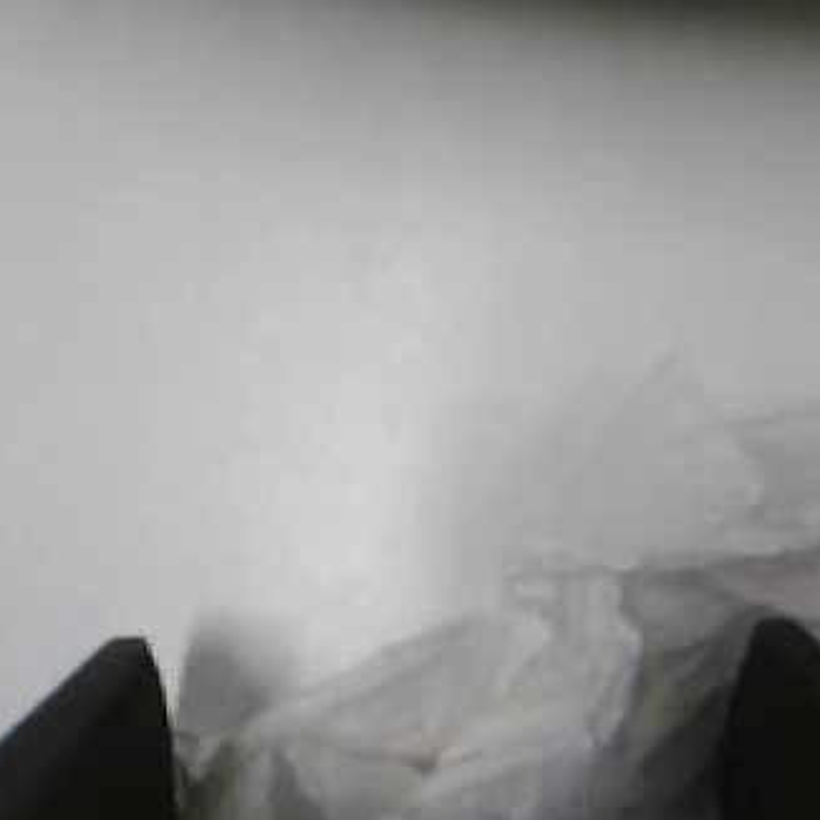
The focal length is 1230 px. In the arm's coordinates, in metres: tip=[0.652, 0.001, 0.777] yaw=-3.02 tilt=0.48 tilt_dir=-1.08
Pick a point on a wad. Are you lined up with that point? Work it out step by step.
Wad: at (513, 730)
Going straight down, the gripper lands at: (455, 738)
Gap right in the image ≈ 0.006 m
Gap up in the image ≈ 0.002 m
Image right, in the arm's axes = (cos(yaw), sin(yaw)) = (cos(-3.02), sin(-3.02)) = (-0.993, -0.121)
Image up, in the arm's axes = (-sin(yaw), cos(yaw)) = (0.121, -0.993)
Move = gap right * image right + gap up * image up = 0.006 * (-0.993, -0.121) + 0.002 * (0.121, -0.993) = (-0.006, -0.003) m
New position = tip + move = (0.652, 0.001) + (-0.006, -0.003) = (0.646, -0.002) m
Distance to move = sqrt((-0.006)^2 + (-0.003)^2) = 0.007 m
Lined up (within 0.02 m)? 0.007 < 0.02, so yes
